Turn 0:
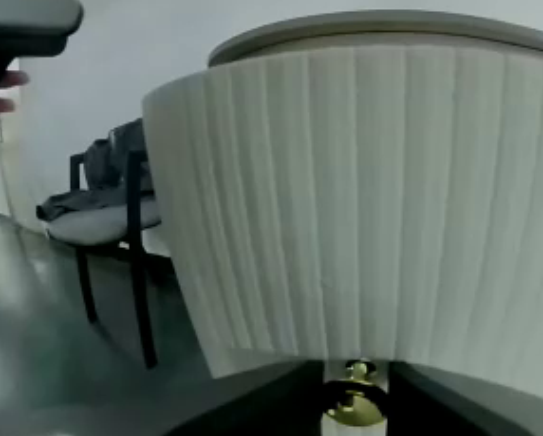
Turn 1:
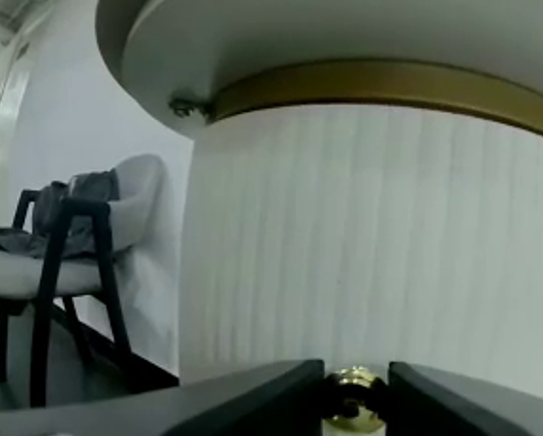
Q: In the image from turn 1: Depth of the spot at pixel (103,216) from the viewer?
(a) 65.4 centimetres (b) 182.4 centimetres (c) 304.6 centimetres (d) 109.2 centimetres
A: (a) 65.4 centimetres
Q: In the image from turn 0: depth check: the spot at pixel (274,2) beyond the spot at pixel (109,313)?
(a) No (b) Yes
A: (a) No
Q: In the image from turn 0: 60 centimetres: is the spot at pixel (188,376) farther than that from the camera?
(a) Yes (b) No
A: (a) Yes
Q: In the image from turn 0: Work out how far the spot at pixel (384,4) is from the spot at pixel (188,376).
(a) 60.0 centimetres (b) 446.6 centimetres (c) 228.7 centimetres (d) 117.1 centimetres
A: (d) 117.1 centimetres
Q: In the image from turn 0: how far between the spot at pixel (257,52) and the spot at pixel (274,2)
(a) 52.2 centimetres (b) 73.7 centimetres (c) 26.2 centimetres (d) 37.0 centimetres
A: (b) 73.7 centimetres
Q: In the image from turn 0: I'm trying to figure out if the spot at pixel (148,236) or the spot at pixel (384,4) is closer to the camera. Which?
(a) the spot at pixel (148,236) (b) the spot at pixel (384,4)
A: (b) the spot at pixel (384,4)
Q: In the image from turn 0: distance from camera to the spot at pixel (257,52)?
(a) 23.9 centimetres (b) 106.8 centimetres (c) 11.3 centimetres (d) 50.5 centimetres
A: (a) 23.9 centimetres
